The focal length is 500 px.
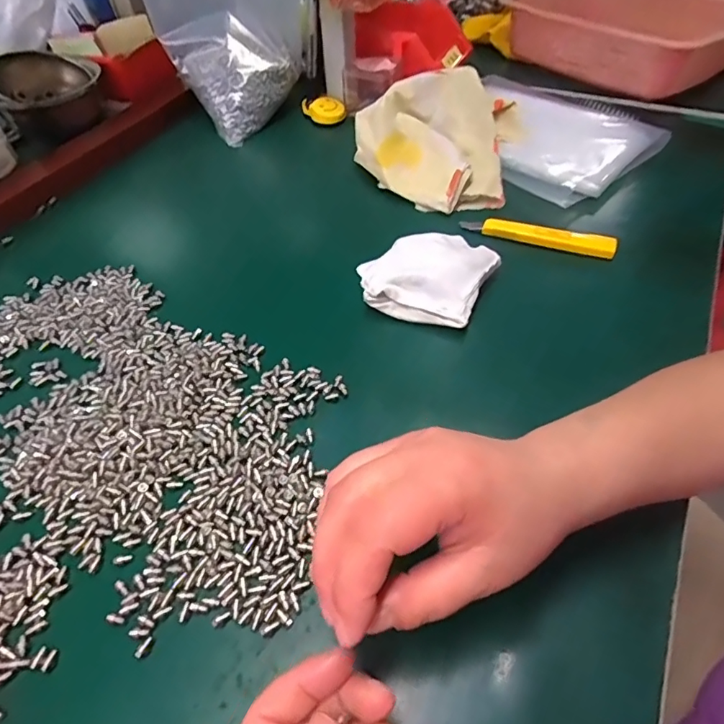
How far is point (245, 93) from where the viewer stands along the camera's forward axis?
578 mm

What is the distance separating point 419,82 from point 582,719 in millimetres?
533

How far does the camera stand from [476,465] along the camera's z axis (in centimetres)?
19.5

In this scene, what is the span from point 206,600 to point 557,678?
183 mm

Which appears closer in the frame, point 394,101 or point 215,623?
point 215,623

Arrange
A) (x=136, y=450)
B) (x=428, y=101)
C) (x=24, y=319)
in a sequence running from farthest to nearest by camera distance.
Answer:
(x=428, y=101) > (x=24, y=319) > (x=136, y=450)

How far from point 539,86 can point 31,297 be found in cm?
64.9

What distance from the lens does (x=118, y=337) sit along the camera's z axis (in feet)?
1.275

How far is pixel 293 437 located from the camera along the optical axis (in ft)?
1.078

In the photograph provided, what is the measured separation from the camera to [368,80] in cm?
58.5

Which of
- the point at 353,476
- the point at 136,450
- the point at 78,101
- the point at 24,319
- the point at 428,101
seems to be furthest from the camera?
the point at 78,101

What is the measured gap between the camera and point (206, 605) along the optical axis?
26.4 centimetres

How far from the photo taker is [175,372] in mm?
365

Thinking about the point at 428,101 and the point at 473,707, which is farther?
the point at 428,101

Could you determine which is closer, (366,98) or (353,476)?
(353,476)

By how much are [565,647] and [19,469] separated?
33.8 centimetres

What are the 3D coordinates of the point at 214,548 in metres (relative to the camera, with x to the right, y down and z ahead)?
(-0.083, 0.105, 0.281)

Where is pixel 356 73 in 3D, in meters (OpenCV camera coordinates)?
(-0.006, -0.341, 0.587)

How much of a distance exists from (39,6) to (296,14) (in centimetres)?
32.1

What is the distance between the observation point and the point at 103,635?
25.8cm

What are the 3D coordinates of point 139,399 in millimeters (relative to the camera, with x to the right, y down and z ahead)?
(-155, 26, 347)

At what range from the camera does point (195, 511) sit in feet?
0.973

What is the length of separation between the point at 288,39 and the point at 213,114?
0.122 metres
